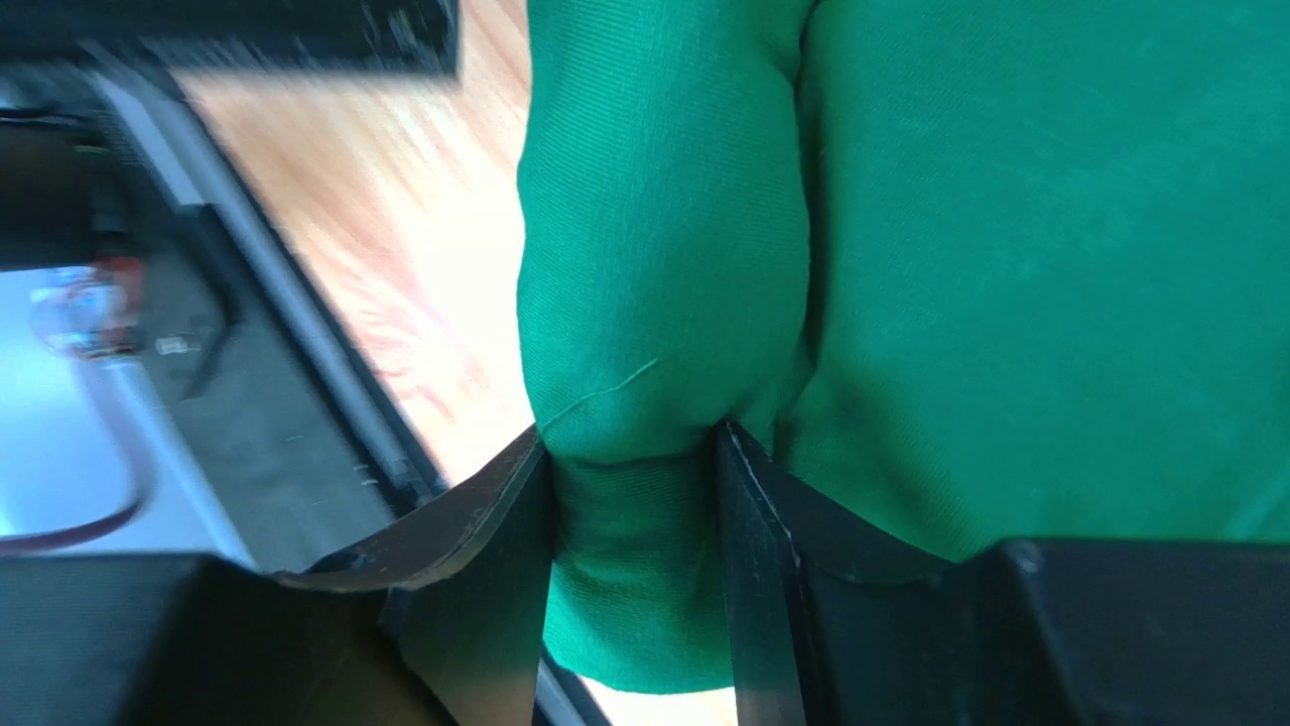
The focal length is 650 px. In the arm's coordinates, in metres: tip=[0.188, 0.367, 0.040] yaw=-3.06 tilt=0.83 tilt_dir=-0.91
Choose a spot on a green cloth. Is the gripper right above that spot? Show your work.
Green cloth: pixel (907, 218)
Spot straight below the gripper: (660, 421)
Offset right in the image ≈ 0.053 m
Offset up in the image ≈ 0.048 m
Image right, in the arm's axes = (cos(yaw), sin(yaw)) = (cos(-3.06), sin(-3.06)) = (-0.997, -0.082)
Image up, in the arm's axes = (-sin(yaw), cos(yaw)) = (0.082, -0.997)
Move = offset right × image right + offset up × image up = 0.053 × (-0.997, -0.082) + 0.048 × (0.082, -0.997) = (-0.049, -0.052) m
New position = tip + move = (0.188, 0.367) + (-0.049, -0.052) = (0.139, 0.315) m
Distance to move = √((-0.049)² + (-0.052)²) = 0.071 m
Lined up (within 0.02 m)? 0.071 ≥ 0.02, so no
